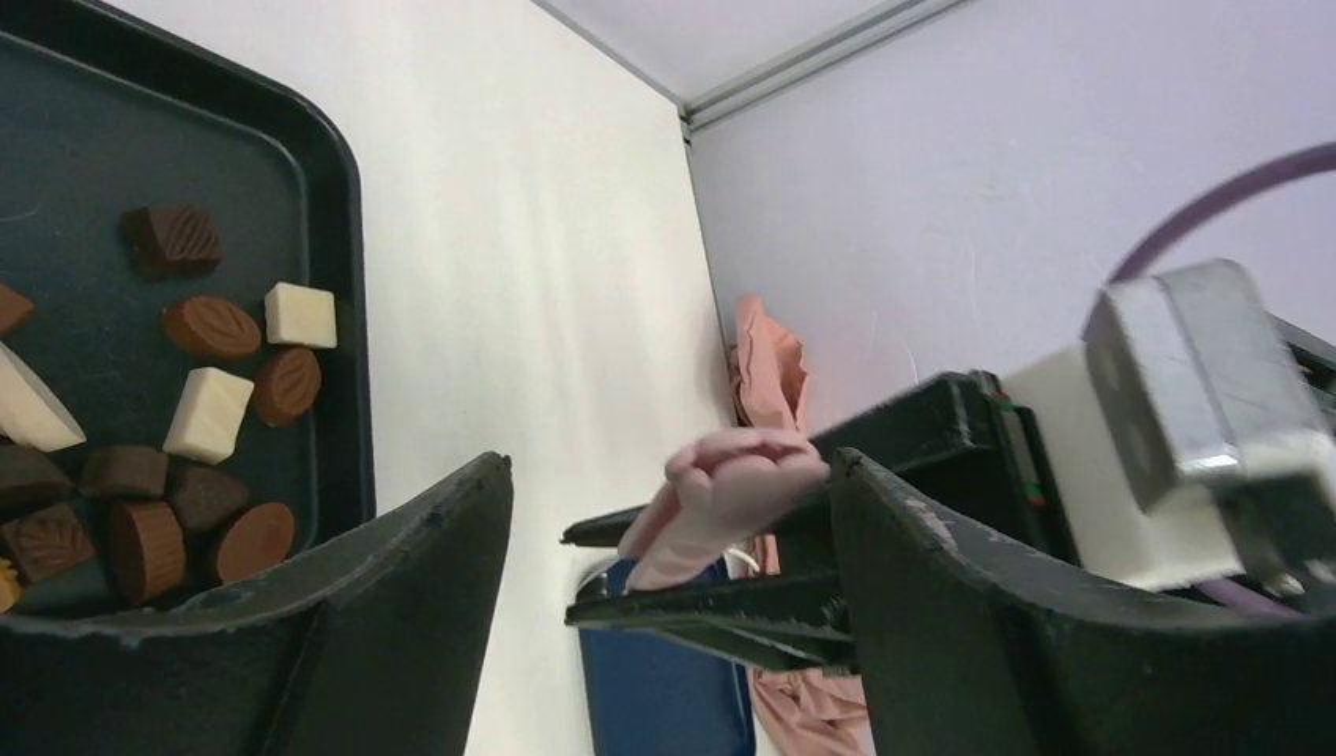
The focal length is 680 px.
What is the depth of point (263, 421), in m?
0.299
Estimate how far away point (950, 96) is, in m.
0.688
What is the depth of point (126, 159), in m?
0.278
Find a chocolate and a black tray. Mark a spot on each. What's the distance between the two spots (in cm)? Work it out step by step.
Chocolate: at (169, 229), depth ≈ 27.1 cm
Black tray: at (141, 125), depth ≈ 28.5 cm
Gap across the image ≈ 5.3 cm
Depth gap = 28.5 − 27.1 = 1.4 cm
Total distance = √(gap across the image² + depth gap²) = √(5.3² + 1.4²) = 5.5 cm
